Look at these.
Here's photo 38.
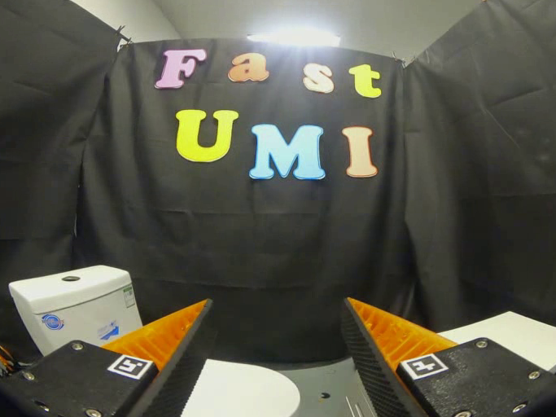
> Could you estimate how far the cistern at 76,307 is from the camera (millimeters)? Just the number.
400
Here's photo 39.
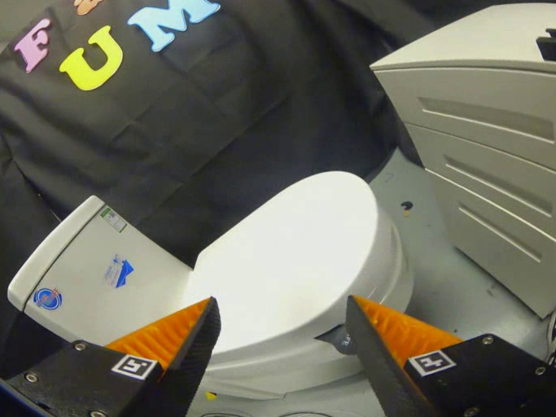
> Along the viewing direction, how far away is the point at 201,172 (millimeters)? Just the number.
1046
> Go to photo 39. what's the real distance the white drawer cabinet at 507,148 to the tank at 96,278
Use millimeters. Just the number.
610
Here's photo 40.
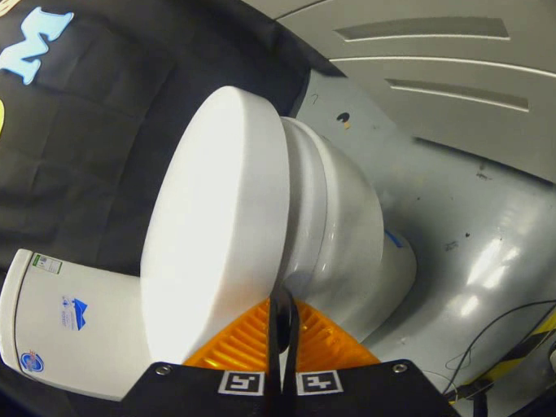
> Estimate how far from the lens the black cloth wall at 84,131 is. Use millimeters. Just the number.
732
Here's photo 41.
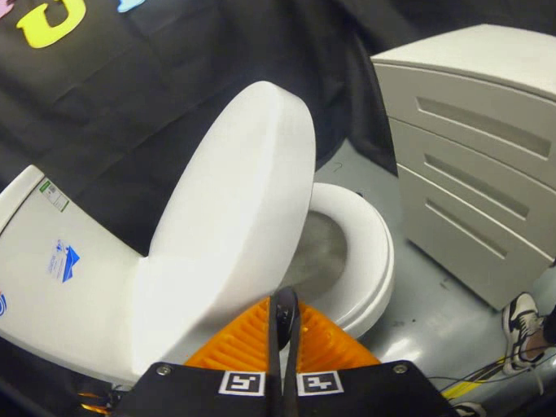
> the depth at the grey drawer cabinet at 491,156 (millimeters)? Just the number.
256
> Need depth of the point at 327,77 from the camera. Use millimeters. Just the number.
983
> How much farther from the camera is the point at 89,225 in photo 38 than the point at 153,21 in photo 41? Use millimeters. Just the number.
436
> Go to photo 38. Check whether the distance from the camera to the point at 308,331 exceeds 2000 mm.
Nope.
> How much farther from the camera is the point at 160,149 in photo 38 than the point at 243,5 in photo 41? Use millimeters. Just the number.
492
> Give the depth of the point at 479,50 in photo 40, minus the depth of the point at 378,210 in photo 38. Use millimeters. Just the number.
-1039
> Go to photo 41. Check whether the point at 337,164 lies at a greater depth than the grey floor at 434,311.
Yep.
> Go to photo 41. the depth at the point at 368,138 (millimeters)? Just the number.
1065
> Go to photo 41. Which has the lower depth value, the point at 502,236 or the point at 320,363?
point at 320,363
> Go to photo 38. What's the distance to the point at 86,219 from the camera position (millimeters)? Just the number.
1070
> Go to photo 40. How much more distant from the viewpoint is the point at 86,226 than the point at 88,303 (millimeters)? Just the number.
555
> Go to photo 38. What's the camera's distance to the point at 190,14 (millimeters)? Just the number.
2358
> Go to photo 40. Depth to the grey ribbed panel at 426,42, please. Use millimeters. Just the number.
182
